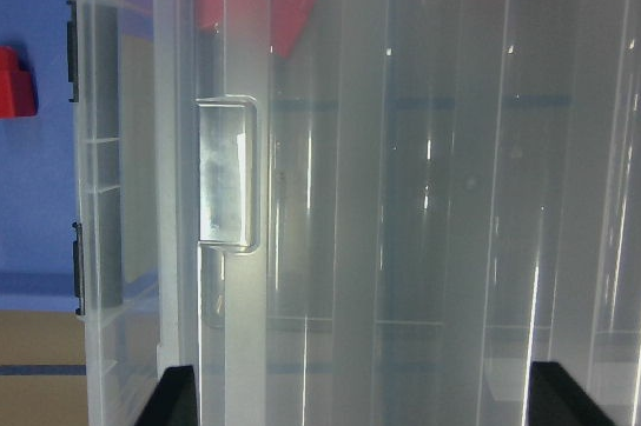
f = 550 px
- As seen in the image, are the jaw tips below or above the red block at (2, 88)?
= below
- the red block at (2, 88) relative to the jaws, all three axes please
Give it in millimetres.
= 262 left, 98 up and 281 forward
